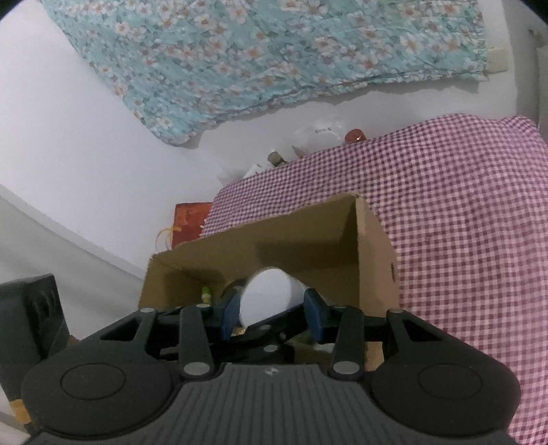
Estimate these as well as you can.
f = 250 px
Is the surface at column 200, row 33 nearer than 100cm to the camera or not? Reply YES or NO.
YES
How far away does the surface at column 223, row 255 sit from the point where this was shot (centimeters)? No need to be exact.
Roughly 29cm
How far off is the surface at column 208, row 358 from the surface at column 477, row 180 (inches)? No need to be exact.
Roughly 11in
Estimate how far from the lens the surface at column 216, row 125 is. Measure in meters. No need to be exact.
Roughly 0.94m
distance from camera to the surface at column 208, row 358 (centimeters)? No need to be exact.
Roughly 6cm
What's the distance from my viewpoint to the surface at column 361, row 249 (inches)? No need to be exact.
Roughly 6in
